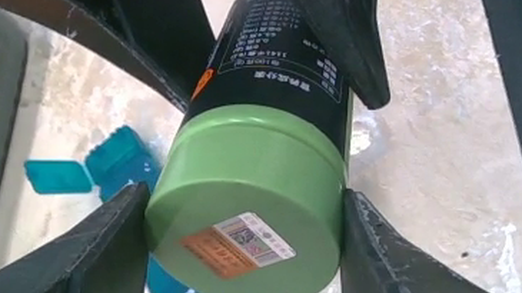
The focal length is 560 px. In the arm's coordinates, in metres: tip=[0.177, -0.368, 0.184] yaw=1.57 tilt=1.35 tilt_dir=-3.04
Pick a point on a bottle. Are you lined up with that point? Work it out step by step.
Bottle: pixel (250, 196)
Where the gripper would land if lowered straight down: (245, 206)
Gap right in the picture: about 0.012 m
Gap up in the picture: about -0.006 m
Picture right, in the arm's axes = (cos(yaw), sin(yaw)) = (cos(1.57), sin(1.57)) = (0.001, 1.000)
Picture up, in the arm's axes = (-sin(yaw), cos(yaw)) = (-1.000, 0.001)
Move = gap right * picture right + gap up * picture up = 0.012 * (0.001, 1.000) + (-0.006) * (-1.000, 0.001) = (0.006, 0.012) m
Target = tip + move = (0.177, -0.368) + (0.006, 0.012) = (0.183, -0.356) m
Distance to move = sqrt(0.006^2 + 0.012^2) = 0.013 m
Lined up (within 0.02 m)? 0.013 < 0.02, so yes
